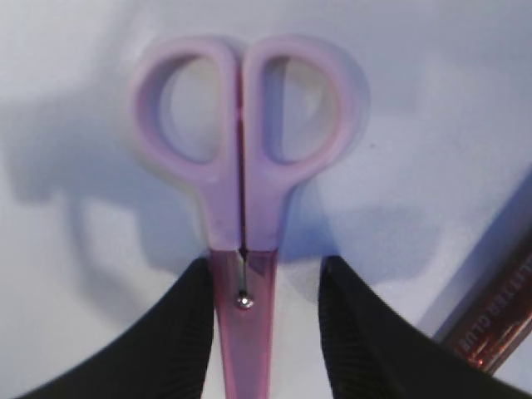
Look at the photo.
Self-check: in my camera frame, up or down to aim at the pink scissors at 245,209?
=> Up.
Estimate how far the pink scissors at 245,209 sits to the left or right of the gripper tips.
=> 0.5 centimetres left.
